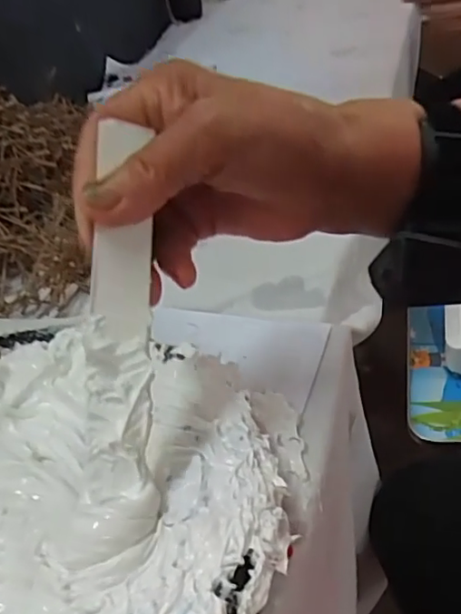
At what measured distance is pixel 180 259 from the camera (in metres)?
0.289

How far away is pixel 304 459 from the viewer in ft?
0.987

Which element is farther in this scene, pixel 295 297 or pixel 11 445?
pixel 295 297

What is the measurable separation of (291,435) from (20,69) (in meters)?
0.910

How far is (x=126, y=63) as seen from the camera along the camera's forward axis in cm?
110.3

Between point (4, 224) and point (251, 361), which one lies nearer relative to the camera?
point (251, 361)

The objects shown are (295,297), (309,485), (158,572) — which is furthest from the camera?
(295,297)

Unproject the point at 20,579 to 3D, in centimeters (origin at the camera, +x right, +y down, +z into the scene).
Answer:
(-8.7, 11.4, 23.5)

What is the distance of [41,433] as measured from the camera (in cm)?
32.3

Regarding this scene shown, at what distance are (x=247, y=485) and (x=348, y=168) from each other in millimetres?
150

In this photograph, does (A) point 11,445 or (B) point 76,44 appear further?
(B) point 76,44

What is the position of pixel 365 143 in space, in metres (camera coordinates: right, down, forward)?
(0.061, -0.070, 0.262)

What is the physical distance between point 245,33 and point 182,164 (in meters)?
1.035

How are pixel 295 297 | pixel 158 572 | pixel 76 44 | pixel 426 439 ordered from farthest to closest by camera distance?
1. pixel 76 44
2. pixel 426 439
3. pixel 295 297
4. pixel 158 572

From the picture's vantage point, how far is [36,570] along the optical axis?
0.234 meters

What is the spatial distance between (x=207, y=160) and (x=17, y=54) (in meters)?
0.886

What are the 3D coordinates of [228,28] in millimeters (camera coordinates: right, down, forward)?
(11, -506, 1210)

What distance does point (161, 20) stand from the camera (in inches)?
47.22

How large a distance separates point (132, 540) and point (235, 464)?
5.8 centimetres

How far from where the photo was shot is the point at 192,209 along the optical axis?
0.300 metres

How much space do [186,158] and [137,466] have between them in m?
0.128

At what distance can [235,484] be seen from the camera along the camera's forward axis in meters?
0.252

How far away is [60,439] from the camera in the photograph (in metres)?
0.318
